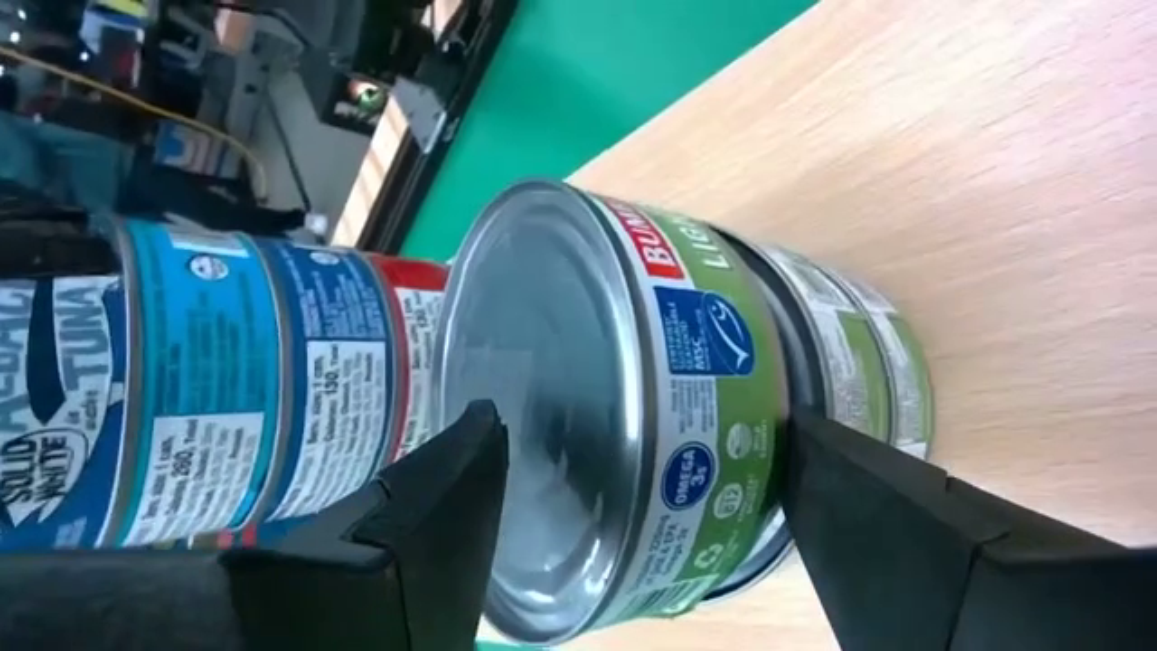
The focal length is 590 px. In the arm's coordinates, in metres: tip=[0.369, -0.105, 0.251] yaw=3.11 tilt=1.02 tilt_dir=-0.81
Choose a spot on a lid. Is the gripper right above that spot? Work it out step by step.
Lid: at (539, 335)
Spot straight below the gripper: (638, 433)
Gap right in the picture ≈ -0.007 m
Gap up in the picture ≈ 0.017 m
Picture right, in the arm's axes = (cos(yaw), sin(yaw)) = (cos(3.11), sin(3.11)) = (-1.000, 0.032)
Picture up, in the arm's axes = (-sin(yaw), cos(yaw)) = (-0.032, -1.000)
Move = gap right × picture right + gap up × picture up = -0.007 × (-1.000, 0.032) + 0.017 × (-0.032, -1.000) = (0.006, -0.017) m
Target = tip + move = (0.369, -0.105) + (0.006, -0.017) = (0.375, -0.122) m
Distance to move = √(0.006² + (-0.017)²) = 0.018 m
Lined up (within 0.02 m)? 0.018 < 0.02, so yes
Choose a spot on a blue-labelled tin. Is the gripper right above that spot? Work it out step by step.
Blue-labelled tin: at (62, 313)
Spot straight below the gripper: (638, 433)
Gap right in the picture ≈ -0.071 m
Gap up in the picture ≈ 0.023 m
Picture right, in the arm's axes = (cos(yaw), sin(yaw)) = (cos(3.11), sin(3.11)) = (-1.000, 0.032)
Picture up, in the arm's axes = (-sin(yaw), cos(yaw)) = (-0.032, -1.000)
Move = gap right × picture right + gap up × picture up = -0.071 × (-1.000, 0.032) + 0.023 × (-0.032, -1.000) = (0.070, -0.025) m
Target = tip + move = (0.369, -0.105) + (0.070, -0.025) = (0.439, -0.130) m
Distance to move = √(0.070² + (-0.025)²) = 0.074 m
Lined up (within 0.02 m)? 0.074 ≥ 0.02, so no
